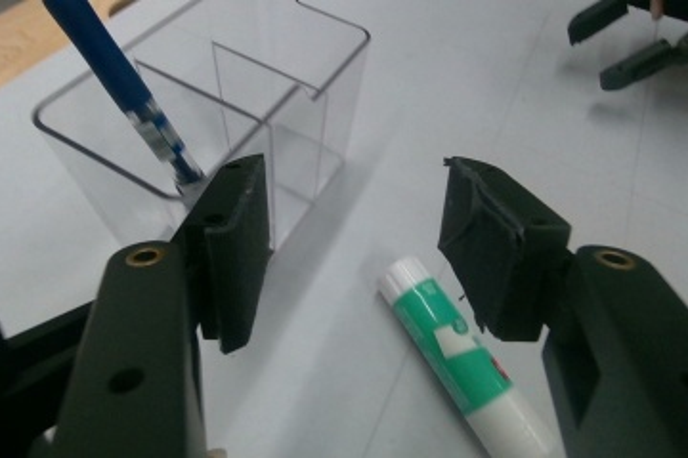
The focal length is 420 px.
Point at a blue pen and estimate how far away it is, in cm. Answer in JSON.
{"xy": [144, 109], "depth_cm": 13.7}
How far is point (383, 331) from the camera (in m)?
0.203
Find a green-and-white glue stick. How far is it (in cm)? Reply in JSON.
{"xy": [513, 432], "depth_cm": 16.2}
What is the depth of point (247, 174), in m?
0.101
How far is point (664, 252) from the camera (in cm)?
24.4
